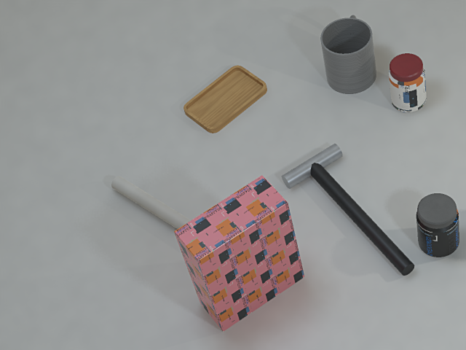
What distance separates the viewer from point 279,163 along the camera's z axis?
200.2 cm

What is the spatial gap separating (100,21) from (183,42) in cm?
19.6

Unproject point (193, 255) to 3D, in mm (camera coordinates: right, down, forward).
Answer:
(-58, 117, 1663)

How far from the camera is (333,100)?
6.795 ft

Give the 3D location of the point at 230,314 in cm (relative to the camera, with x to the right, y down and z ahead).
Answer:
(-0.4, 21.9, 179.2)

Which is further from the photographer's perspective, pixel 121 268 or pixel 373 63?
pixel 373 63

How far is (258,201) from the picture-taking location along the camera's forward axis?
1701 millimetres

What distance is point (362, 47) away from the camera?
6.869ft

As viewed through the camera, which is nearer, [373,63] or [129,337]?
[129,337]

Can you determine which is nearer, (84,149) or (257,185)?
(257,185)

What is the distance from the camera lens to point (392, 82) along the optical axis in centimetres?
197.4

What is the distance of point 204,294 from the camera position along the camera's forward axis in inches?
69.38

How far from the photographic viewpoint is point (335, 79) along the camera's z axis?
205.8cm

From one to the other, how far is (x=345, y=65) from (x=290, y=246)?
40.7 cm

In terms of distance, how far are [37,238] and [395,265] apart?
0.628 meters

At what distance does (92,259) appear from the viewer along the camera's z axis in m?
1.945

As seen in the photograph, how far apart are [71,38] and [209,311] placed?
0.741m
